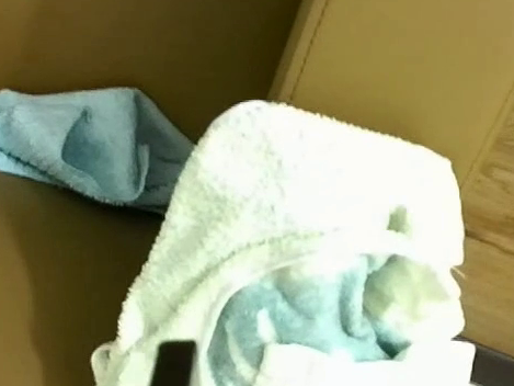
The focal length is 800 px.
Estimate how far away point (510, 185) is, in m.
1.124
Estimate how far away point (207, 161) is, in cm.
33.9
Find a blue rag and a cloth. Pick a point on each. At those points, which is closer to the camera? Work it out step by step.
Blue rag: at (69, 145), depth ≈ 61.1 cm
Cloth: at (310, 160), depth ≈ 32.7 cm
Compare the depths: 32.7 < 61.1
Closer: cloth
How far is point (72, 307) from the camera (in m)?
0.519
